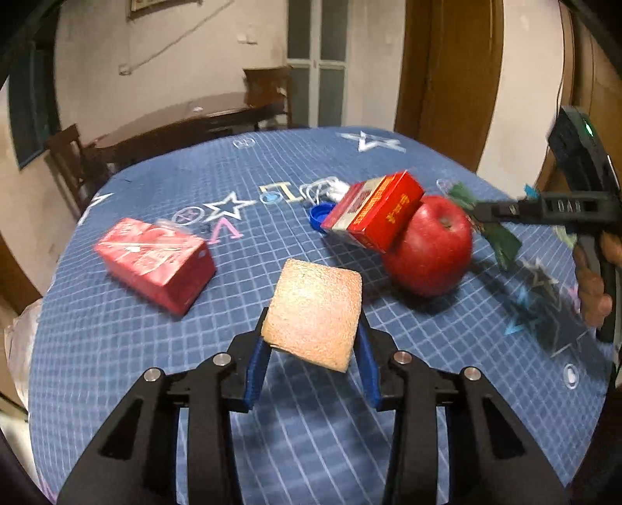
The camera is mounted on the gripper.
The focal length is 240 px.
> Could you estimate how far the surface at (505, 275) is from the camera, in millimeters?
194 mm
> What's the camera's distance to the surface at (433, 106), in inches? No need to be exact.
63 in
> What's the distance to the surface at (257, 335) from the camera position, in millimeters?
90 mm
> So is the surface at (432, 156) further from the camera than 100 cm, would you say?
no
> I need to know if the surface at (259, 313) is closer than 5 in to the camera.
no
